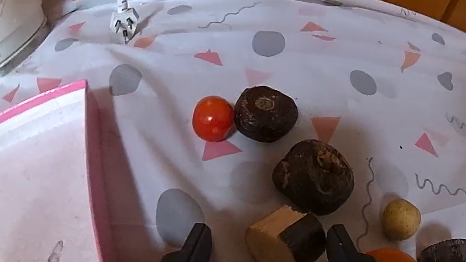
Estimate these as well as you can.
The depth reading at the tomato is 16.1 centimeters.
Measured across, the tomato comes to 2.7 centimeters.
